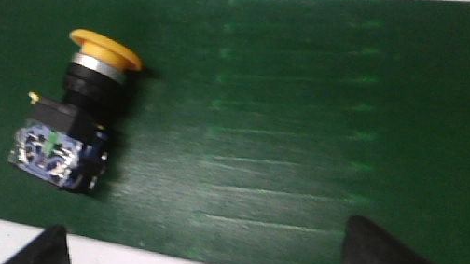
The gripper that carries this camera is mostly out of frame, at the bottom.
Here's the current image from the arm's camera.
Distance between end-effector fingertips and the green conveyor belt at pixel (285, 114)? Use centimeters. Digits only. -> 12.9
